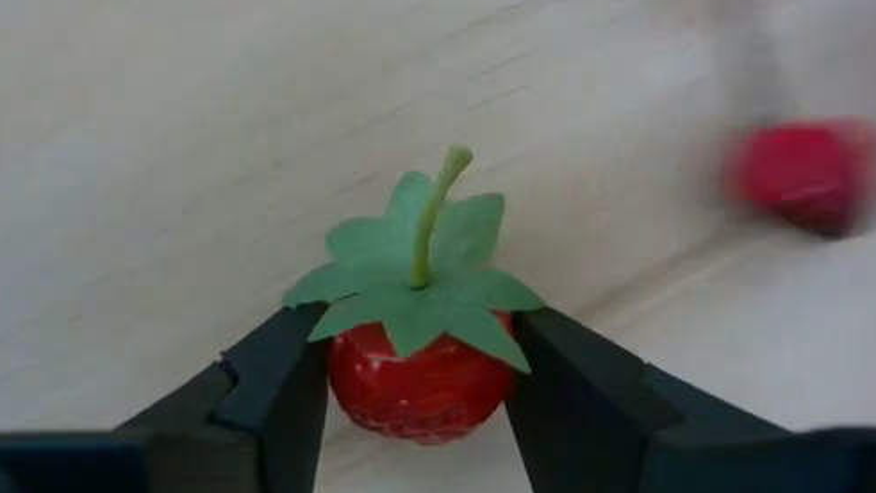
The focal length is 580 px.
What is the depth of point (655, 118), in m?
0.11
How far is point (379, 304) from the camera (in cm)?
9.1
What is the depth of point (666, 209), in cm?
11.1
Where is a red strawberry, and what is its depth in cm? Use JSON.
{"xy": [807, 170], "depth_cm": 9.8}
